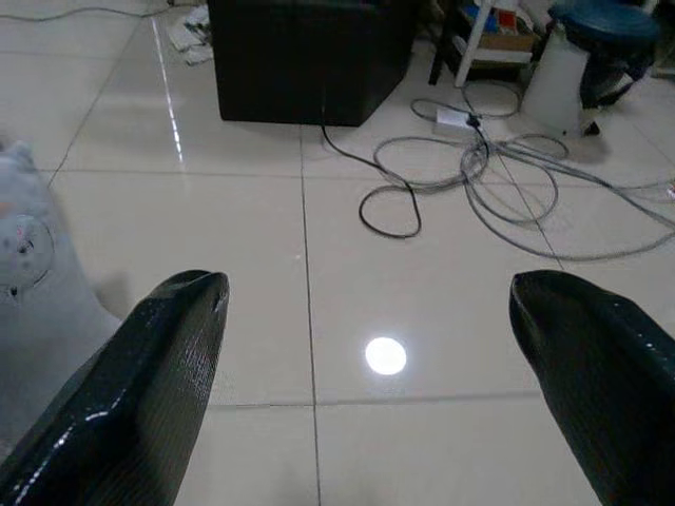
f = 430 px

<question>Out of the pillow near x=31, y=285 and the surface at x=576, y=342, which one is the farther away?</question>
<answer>the pillow near x=31, y=285</answer>
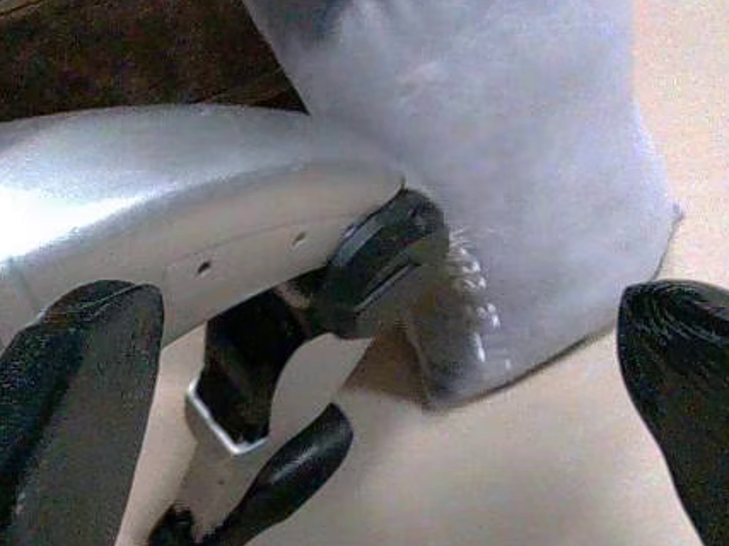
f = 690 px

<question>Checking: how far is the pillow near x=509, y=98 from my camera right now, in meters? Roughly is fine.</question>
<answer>0.38 metres</answer>
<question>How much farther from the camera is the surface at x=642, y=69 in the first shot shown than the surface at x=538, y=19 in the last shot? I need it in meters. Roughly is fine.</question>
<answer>0.67 metres</answer>
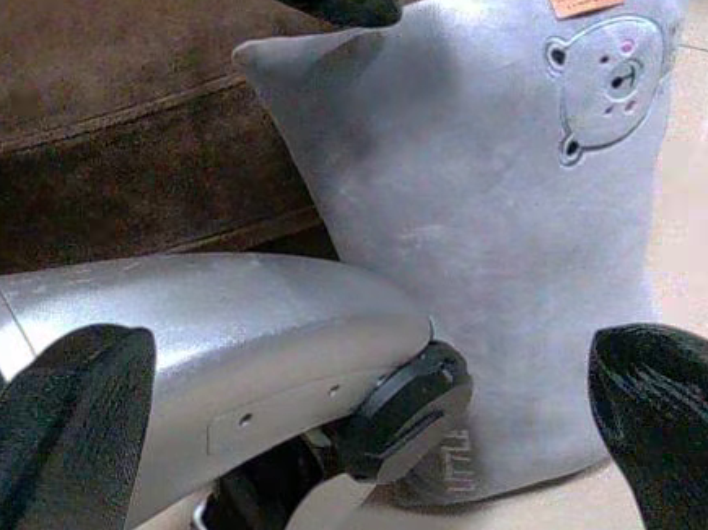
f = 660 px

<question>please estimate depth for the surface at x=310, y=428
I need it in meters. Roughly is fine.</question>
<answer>0.29 metres</answer>
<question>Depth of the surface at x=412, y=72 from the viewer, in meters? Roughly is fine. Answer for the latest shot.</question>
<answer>0.35 metres</answer>
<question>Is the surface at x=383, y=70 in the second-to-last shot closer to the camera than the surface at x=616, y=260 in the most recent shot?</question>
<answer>yes</answer>
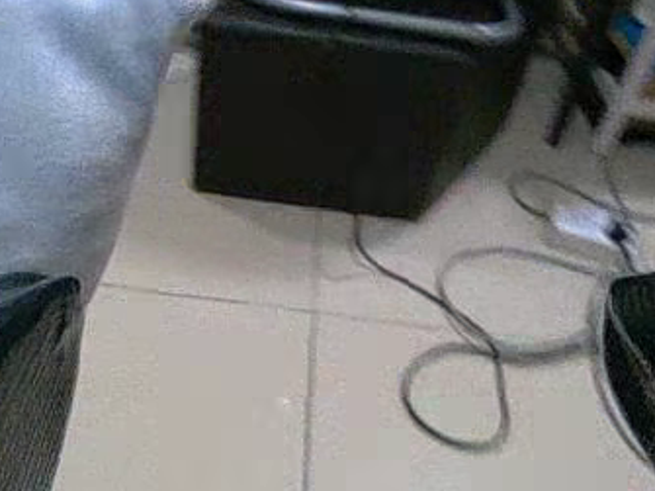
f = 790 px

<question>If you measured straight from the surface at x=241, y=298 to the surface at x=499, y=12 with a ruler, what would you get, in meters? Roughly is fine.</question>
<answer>0.53 metres</answer>
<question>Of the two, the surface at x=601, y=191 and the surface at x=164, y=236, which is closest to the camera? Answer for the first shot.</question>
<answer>the surface at x=164, y=236</answer>
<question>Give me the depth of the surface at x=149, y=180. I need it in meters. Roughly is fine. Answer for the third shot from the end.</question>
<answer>0.21 metres</answer>
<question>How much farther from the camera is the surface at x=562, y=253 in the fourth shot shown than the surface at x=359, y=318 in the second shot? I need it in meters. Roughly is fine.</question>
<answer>0.93 metres</answer>
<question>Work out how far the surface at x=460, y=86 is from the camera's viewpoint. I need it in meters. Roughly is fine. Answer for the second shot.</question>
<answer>0.37 metres</answer>
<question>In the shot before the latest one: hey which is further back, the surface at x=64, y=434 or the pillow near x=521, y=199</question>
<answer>the pillow near x=521, y=199</answer>
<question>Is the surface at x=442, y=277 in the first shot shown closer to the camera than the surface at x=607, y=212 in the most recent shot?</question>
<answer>yes</answer>
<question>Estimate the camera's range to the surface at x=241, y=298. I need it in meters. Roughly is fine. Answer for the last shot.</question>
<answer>1.09 metres</answer>
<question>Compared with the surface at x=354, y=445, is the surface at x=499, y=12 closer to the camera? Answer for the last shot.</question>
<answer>no</answer>
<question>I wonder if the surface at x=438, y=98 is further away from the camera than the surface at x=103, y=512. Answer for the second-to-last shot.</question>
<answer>yes</answer>
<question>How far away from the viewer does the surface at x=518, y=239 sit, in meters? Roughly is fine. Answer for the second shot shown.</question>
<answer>0.45 metres</answer>
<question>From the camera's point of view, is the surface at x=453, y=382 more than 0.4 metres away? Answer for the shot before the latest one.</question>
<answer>no</answer>
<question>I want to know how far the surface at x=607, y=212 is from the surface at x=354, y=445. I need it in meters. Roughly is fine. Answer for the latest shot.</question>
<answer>0.59 metres</answer>
